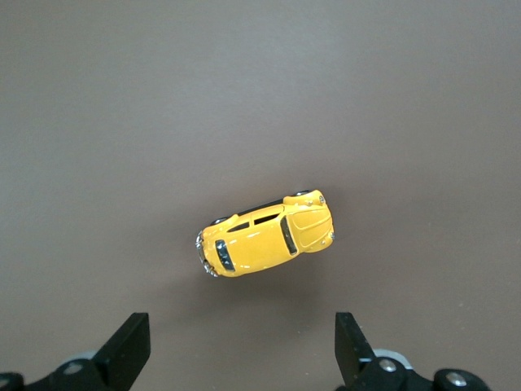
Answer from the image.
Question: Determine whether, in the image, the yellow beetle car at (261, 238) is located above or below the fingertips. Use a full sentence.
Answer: The yellow beetle car at (261, 238) appears above the fingertips in the image.

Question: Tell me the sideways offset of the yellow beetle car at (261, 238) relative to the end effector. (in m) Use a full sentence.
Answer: The horizontal offset in the image from the tool tip to the yellow beetle car at (261, 238) is 0.009 m right.

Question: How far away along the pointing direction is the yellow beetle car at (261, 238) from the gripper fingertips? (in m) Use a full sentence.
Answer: Along the gripper's pointing direction, the yellow beetle car at (261, 238) lies ahead of the fingertips by 0.069 m.

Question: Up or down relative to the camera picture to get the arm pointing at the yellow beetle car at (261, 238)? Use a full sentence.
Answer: To line up on the yellow beetle car at (261, 238), the camera view shows the gripper should go up.

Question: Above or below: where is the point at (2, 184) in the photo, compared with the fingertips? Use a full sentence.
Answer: In the photo, the point at (2, 184) is above the fingertips.

